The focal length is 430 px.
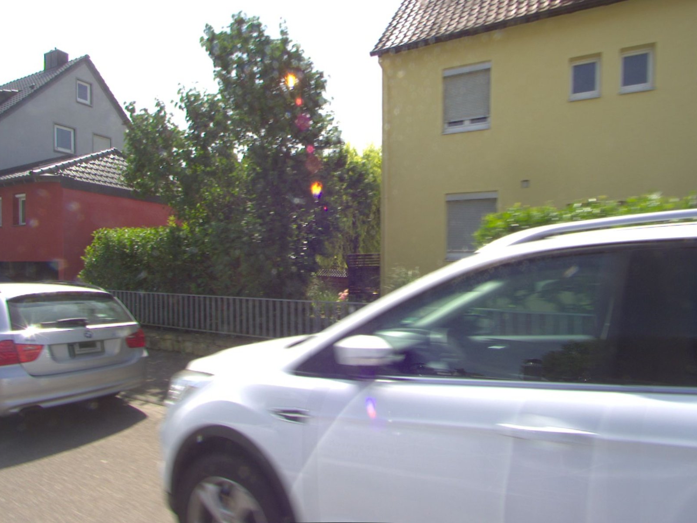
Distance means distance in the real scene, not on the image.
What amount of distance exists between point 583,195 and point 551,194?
21.7 inches

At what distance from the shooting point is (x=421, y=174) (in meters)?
9.92

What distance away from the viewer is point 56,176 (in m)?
14.7

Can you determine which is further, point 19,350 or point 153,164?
point 153,164

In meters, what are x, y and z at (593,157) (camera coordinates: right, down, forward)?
(4.76, -1.95, 8.48)

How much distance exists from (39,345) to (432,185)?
7.99m

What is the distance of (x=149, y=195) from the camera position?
7850mm

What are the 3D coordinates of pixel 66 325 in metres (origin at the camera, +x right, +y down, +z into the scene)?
(-2.79, 0.61, 4.16)

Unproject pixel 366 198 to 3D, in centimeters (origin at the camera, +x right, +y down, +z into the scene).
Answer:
(35, -121, 854)

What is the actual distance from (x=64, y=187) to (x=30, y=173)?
7.58 ft

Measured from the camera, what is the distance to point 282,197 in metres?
7.40

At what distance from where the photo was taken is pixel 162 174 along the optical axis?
7.79 meters

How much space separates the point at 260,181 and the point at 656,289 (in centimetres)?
651

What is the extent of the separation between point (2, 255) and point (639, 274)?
21327 millimetres

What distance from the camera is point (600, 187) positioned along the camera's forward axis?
8.42m

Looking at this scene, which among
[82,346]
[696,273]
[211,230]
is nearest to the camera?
[696,273]

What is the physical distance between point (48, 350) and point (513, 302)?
426 cm

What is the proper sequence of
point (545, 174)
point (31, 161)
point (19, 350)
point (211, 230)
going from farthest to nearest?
point (31, 161)
point (545, 174)
point (211, 230)
point (19, 350)

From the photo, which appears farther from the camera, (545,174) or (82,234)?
(82,234)

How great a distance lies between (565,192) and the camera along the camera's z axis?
868cm

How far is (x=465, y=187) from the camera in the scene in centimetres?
950

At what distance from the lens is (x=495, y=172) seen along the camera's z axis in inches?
364

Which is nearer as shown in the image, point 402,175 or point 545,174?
point 545,174
